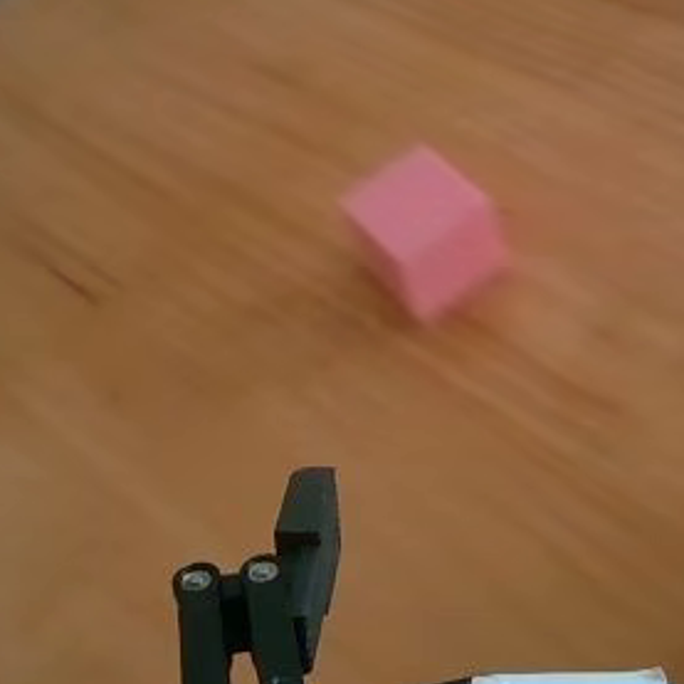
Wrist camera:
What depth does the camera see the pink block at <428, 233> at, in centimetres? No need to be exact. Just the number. 26
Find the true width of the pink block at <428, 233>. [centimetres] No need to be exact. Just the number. 3
